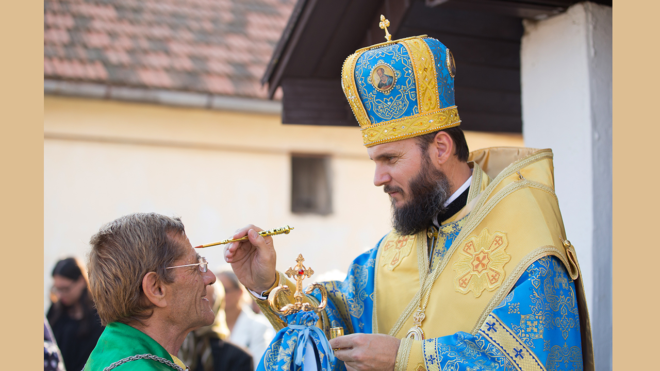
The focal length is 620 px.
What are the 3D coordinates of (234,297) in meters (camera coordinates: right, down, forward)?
(-0.96, 1.12, 6.27)

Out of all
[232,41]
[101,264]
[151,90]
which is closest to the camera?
[101,264]

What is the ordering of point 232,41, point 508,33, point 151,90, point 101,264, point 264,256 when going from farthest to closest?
point 232,41 → point 151,90 → point 508,33 → point 264,256 → point 101,264

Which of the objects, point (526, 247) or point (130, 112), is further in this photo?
point (130, 112)

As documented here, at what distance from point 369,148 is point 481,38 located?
6.35 feet

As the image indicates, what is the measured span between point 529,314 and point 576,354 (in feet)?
1.08

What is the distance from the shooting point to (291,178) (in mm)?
9312

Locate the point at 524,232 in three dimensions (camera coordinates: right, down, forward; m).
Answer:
(0.91, 0.22, 2.93)

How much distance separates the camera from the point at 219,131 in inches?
352

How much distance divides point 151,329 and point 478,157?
204 centimetres

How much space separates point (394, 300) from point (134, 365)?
1454mm

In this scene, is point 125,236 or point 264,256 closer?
point 125,236

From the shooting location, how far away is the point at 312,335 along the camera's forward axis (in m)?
2.69

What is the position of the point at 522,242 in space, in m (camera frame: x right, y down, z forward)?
(0.89, 0.27, 2.90)

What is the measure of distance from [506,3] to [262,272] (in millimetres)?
2341

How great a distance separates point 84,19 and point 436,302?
8.14m

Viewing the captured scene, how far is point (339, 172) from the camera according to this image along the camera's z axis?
9500 millimetres

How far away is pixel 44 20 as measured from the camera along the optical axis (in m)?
9.03

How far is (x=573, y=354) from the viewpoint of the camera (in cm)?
275

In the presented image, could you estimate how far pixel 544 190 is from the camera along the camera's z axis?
307 cm

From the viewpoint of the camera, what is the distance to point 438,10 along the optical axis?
448 centimetres

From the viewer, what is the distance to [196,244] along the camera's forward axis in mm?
8438

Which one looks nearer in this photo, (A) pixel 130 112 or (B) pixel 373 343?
(B) pixel 373 343
